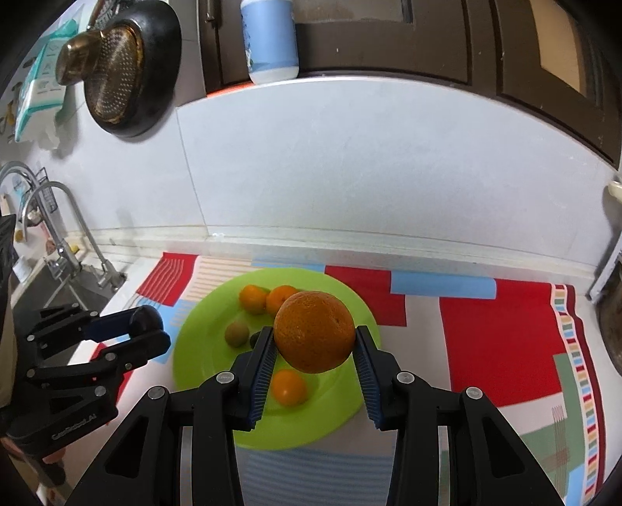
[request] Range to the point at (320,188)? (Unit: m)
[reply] Close to 0.266 metres.
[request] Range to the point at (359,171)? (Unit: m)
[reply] Close to 0.242 metres.
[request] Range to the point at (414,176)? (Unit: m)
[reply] Close to 0.231 metres.
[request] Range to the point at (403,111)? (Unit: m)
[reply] Close to 0.188 metres.
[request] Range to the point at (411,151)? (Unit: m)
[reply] Close to 0.214 metres.
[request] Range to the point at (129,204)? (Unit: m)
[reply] Close to 0.339 metres.
